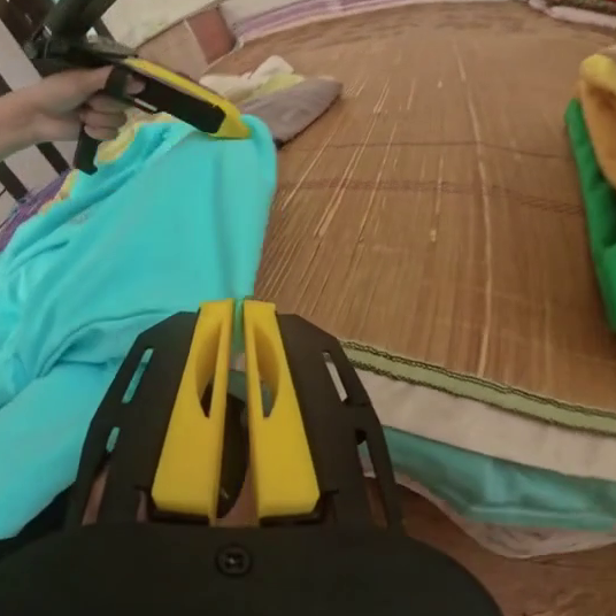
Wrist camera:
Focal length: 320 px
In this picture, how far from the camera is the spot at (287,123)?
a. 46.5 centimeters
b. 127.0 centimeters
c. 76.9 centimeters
a
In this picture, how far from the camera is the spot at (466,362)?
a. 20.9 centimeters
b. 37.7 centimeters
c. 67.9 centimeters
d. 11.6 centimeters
a
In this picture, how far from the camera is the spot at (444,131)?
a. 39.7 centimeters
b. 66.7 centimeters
a
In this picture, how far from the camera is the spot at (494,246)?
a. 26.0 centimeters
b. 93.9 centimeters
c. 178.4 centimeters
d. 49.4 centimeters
a
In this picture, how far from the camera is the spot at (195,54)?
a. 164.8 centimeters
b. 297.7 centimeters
a
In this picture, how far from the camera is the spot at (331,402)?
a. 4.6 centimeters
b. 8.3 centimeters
b
